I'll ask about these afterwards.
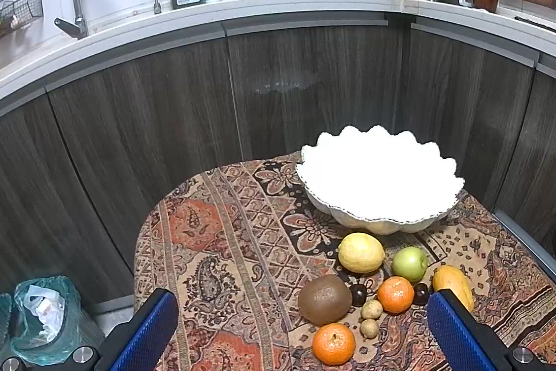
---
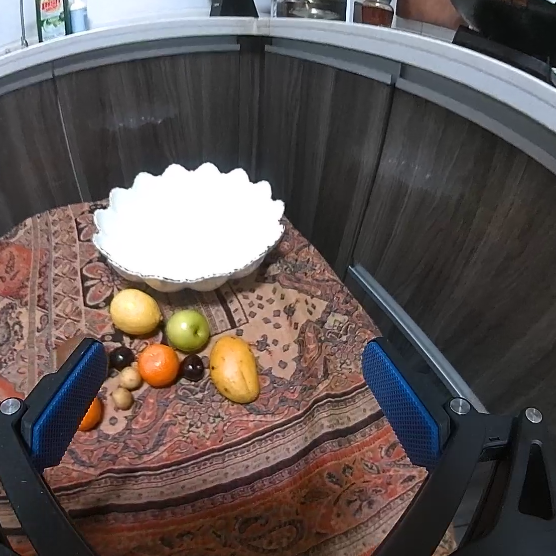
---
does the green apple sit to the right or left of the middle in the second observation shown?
left
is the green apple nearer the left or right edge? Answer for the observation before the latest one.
right
